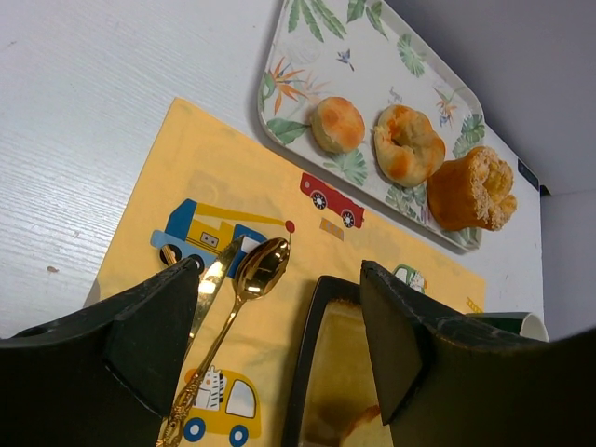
1. Which edge of the image, left or right, should be trimmed inward to remove the sugar-dusted pastry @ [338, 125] while keeping the green mug?
left
2. In a horizontally flipped copy of this photo, is the sugar-dusted pastry to the right or left of the green mug?
right
3. If the screen darkens row by row starting at the top, which of the sugar-dusted pastry or the green mug goes dark first?
the sugar-dusted pastry
